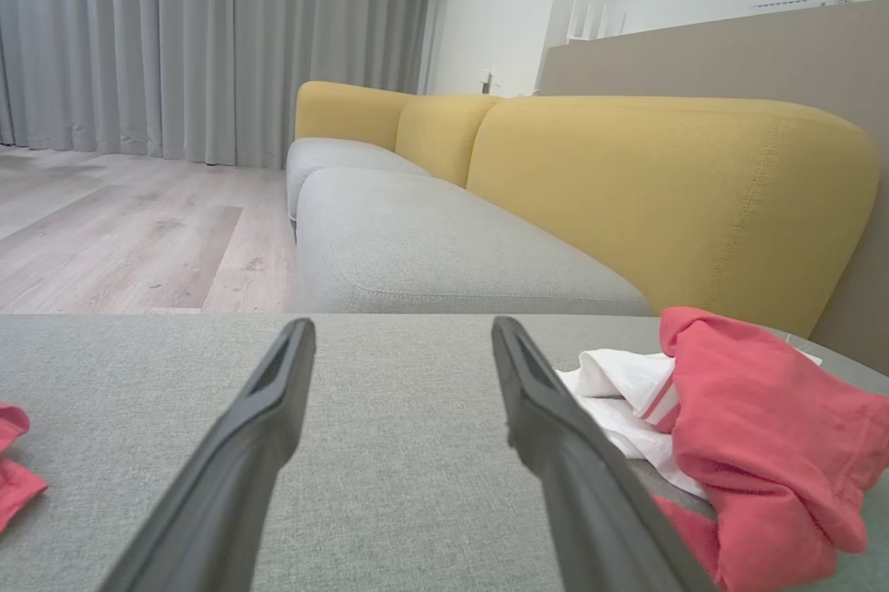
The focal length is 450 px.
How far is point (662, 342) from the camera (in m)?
0.331
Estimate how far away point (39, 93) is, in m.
2.924
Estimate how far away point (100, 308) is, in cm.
111.6
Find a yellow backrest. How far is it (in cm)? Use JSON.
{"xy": [708, 192], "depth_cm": 70.9}
